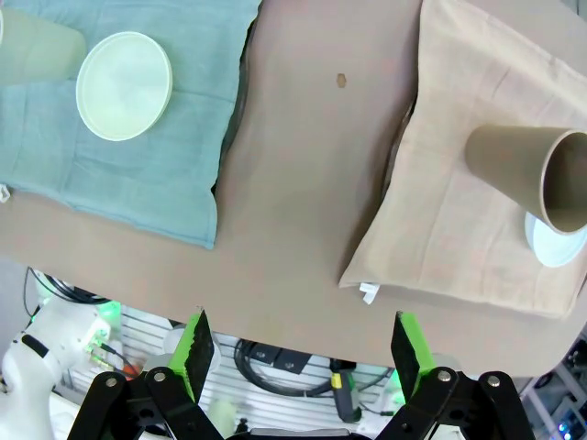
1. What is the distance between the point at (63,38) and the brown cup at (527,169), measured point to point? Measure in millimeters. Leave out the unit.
480
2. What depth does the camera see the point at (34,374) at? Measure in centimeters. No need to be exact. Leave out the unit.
39
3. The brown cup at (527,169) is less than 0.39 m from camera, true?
Yes.
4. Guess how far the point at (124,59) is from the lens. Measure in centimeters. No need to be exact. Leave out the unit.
28
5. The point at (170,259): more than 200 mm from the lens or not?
Yes.
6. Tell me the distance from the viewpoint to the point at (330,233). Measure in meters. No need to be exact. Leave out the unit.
0.39
